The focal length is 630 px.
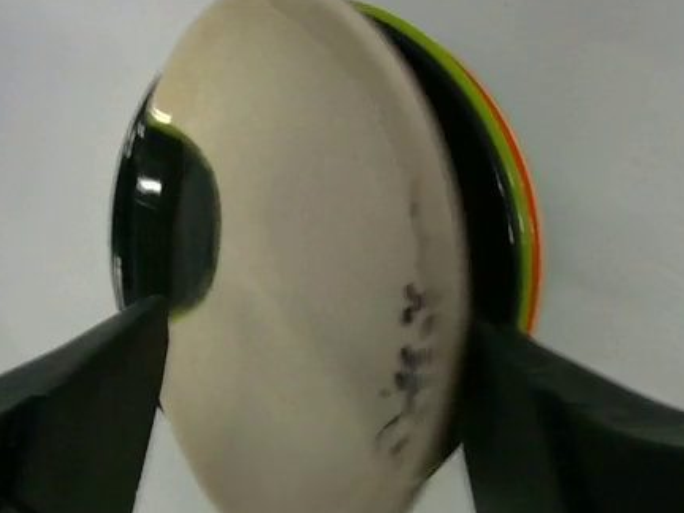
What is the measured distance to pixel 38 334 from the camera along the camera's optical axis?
335 millimetres

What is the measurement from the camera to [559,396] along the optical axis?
8.4 centimetres

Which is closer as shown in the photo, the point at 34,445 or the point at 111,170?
the point at 34,445

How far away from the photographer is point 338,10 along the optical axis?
0.524 feet

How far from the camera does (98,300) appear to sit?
30.8cm

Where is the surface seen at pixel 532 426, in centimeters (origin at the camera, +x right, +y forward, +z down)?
(2.5, 8.5, 2.3)

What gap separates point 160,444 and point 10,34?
0.228 meters

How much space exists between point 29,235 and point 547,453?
0.319m

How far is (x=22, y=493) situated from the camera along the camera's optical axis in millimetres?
77

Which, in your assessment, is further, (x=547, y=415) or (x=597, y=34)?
(x=597, y=34)

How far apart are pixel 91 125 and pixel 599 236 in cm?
23.4

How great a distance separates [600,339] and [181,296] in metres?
0.137

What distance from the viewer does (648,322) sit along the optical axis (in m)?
0.187

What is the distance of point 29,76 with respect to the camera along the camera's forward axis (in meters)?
0.318

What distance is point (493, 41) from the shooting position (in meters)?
0.199

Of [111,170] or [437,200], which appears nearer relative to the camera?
[437,200]

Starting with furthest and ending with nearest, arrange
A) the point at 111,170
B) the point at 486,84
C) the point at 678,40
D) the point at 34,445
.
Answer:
the point at 111,170 → the point at 486,84 → the point at 678,40 → the point at 34,445

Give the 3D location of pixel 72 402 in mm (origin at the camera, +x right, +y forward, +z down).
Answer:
(-39, 91, 21)

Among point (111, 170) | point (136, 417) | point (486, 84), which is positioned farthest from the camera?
point (111, 170)

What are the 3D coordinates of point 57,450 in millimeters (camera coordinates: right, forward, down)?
(-39, 86, 27)

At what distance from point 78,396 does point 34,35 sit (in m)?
0.284

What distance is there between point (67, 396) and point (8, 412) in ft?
0.038

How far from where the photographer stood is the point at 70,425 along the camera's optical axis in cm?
9.0
